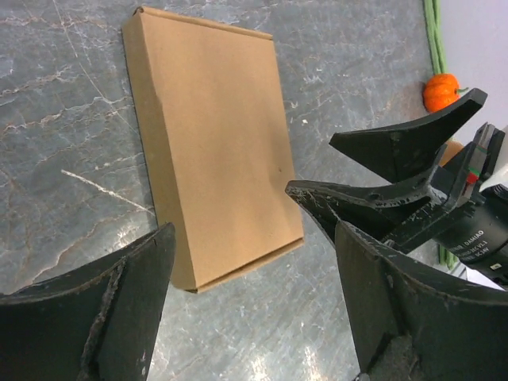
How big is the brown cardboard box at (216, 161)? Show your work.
Real span ≈ 20.0 cm
Opposite edges: (194, 18), (235, 275)
Span in pixels = √((235 - 194)² + (275 - 18)²) = 260 px
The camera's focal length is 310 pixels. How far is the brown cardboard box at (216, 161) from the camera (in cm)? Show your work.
Depth = focal length × real span / span in pixels = 310 × 20.0 / 260 = 23.8 cm
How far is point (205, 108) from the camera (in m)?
0.235
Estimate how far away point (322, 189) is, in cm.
22.5
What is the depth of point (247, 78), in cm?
26.6
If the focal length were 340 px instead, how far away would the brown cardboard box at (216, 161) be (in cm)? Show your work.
Depth = focal length × real span / span in pixels = 340 × 20.0 / 260 = 26.2 cm
